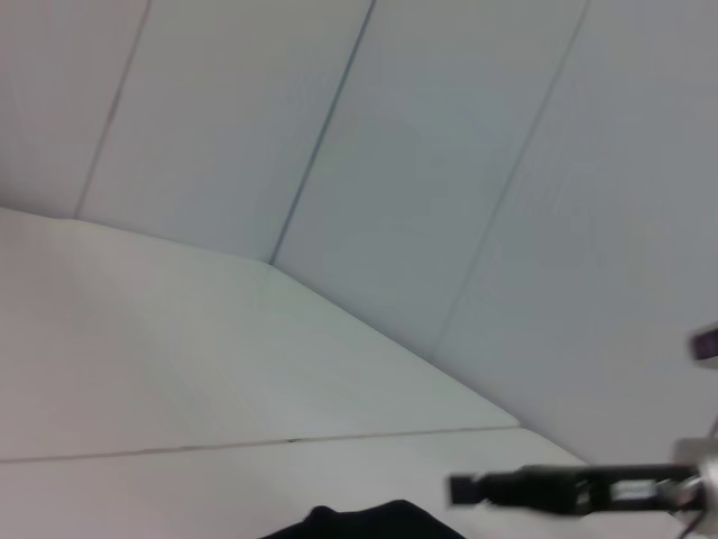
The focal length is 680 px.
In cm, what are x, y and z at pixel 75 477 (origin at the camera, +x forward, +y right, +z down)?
(40.3, -16.1, 11.9)

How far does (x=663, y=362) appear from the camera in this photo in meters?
0.876

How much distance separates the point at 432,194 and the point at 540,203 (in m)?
0.192

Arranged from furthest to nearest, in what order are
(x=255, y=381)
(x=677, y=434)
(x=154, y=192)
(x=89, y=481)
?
(x=154, y=192)
(x=677, y=434)
(x=255, y=381)
(x=89, y=481)

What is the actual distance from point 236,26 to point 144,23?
159 mm

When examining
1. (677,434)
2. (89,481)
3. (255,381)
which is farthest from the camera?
(677,434)

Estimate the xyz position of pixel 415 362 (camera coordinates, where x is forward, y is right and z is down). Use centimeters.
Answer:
(102.9, 9.7, 13.3)

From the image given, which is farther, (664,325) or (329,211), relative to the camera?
(329,211)

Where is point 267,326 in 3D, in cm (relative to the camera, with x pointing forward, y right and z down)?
(89.1, -11.0, 6.8)

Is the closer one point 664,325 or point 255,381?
point 255,381

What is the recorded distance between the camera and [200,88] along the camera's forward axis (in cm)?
108.3

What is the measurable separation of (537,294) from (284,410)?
0.505 meters

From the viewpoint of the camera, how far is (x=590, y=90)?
3.289 ft

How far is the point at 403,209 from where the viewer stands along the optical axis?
1.175 meters

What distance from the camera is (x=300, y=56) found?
1.198 meters

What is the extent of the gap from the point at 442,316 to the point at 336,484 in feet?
1.948

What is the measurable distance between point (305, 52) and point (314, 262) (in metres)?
0.374

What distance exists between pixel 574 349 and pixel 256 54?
68.4 cm

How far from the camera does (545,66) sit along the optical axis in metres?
1.053

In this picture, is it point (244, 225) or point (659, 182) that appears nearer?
point (659, 182)

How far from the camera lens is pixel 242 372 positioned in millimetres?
686

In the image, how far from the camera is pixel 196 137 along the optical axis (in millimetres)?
1112

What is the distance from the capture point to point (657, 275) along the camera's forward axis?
2.953 feet
